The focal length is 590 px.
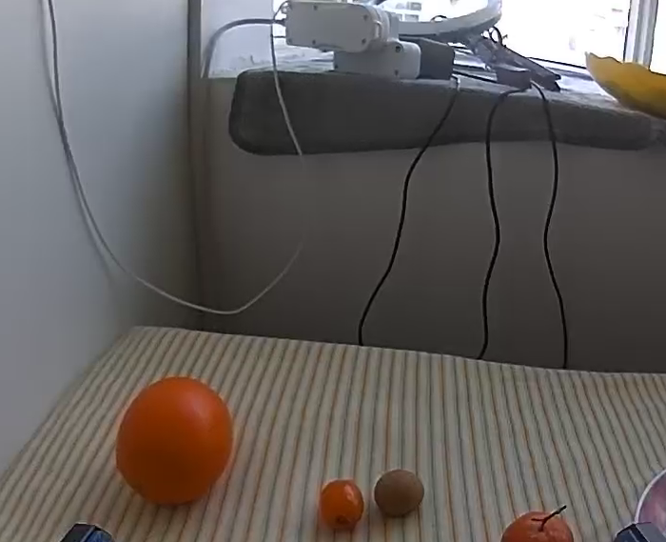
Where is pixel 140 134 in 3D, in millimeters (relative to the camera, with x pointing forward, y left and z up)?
(485, 168, 122)

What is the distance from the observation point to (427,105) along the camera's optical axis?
536mm

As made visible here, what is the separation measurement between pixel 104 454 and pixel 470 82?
482 millimetres

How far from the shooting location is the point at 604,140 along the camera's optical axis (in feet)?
1.696

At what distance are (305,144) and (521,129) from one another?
0.680 feet

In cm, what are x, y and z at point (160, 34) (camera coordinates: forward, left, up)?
(49.1, 15.8, 22.0)

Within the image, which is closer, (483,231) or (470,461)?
(470,461)

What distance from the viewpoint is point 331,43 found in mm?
564

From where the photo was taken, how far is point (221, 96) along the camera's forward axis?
1.877 feet

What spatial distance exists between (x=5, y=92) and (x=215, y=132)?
0.973ft

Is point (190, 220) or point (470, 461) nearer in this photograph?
point (470, 461)

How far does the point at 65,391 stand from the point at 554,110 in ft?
1.610

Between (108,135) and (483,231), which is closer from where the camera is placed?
(108,135)

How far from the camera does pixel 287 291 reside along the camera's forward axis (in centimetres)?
61.8

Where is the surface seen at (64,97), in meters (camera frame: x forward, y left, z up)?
(0.363, 0.185, 0.125)

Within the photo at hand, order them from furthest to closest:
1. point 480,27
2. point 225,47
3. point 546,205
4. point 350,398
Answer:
point 480,27
point 225,47
point 546,205
point 350,398

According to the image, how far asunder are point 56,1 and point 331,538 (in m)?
0.375

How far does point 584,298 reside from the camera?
57.9cm

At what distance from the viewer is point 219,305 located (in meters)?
0.649

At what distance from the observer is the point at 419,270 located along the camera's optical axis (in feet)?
1.905

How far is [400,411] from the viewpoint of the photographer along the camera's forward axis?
1.252 ft

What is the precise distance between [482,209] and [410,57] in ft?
0.551

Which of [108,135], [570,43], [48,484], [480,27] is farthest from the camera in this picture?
[570,43]
